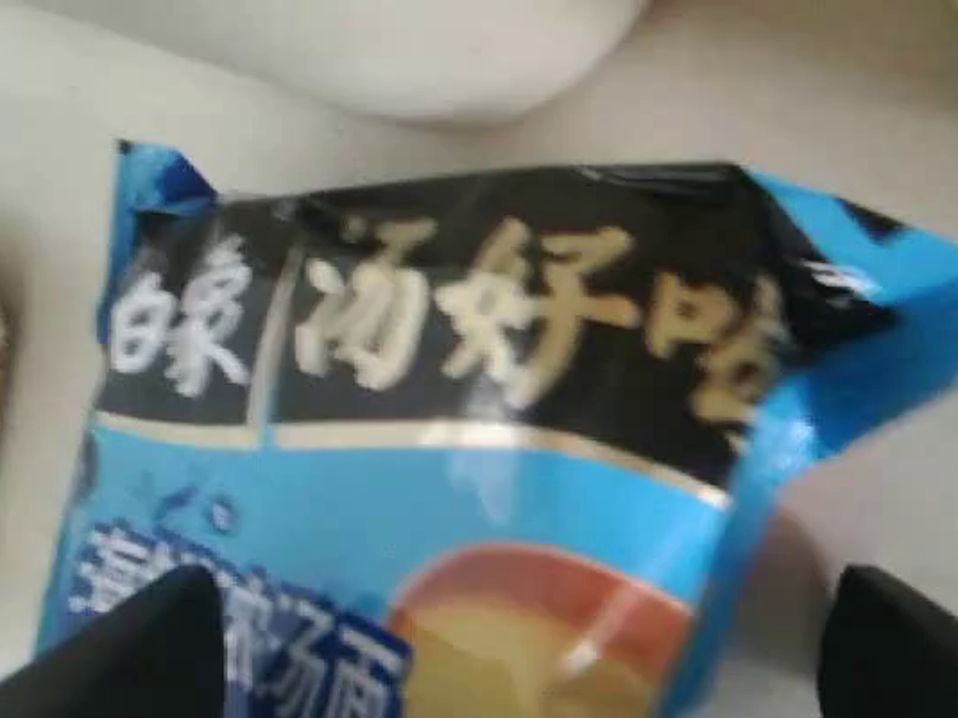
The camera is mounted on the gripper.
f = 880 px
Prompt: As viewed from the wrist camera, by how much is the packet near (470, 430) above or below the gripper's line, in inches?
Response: Up 1.3 inches.

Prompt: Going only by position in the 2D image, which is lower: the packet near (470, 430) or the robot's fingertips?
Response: The robot's fingertips.

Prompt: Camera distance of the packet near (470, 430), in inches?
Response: Roughly 4.0 inches.

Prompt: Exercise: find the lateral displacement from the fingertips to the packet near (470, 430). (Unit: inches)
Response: Left 0.3 inches.

